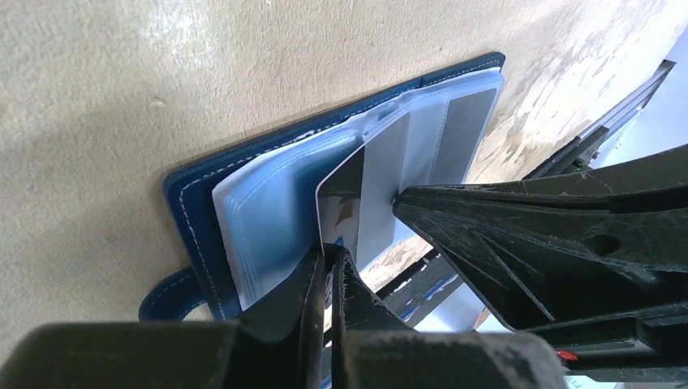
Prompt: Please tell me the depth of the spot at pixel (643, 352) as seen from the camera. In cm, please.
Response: 11.8 centimetres.

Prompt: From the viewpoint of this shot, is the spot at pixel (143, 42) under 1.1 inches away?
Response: Nope.

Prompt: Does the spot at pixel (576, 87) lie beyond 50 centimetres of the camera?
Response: Nope.

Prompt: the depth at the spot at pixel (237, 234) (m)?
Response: 0.104 metres.

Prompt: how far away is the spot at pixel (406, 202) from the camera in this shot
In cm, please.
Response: 15.7 centimetres.

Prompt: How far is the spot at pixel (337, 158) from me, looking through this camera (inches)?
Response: 4.7 inches.

